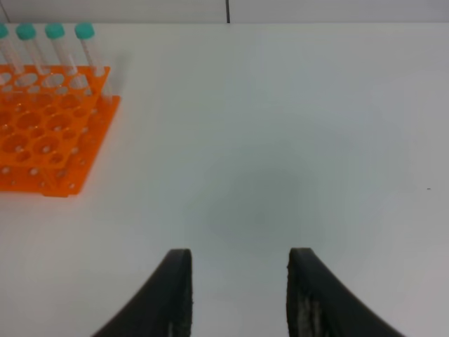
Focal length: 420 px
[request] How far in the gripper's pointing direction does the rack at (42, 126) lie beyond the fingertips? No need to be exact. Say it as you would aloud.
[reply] Thirteen inches.
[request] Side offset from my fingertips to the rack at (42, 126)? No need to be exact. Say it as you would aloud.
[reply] Left by eight inches.
